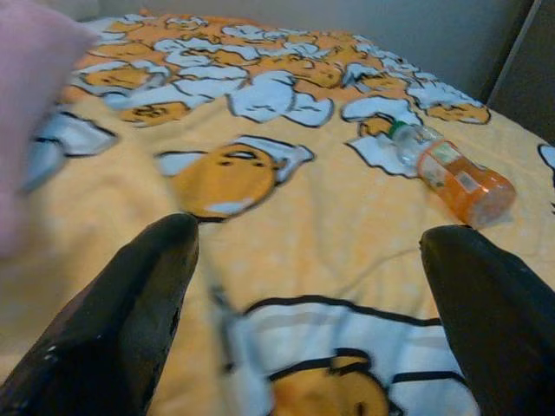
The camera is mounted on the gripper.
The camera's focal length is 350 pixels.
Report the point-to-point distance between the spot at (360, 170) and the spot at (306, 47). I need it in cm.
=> 69.9 cm or so.
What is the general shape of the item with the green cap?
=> Roughly cylindrical, narrowing at the neck
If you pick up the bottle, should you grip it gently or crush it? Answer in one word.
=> Gently
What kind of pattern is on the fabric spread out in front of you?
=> It has repeated cartoon characters in orange and white with dark outlines on a yellowish background.
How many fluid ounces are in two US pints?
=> Two US pints equal 32 US fluid ounces.
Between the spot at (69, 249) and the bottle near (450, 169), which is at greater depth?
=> The bottle near (450, 169) is deeper.
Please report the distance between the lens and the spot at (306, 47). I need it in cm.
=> Somewhere near 99.1 cm.
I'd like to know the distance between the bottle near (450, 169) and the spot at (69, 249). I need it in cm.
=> I get 35.8 cm.
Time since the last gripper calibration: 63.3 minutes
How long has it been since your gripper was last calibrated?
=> 63.3 minutes
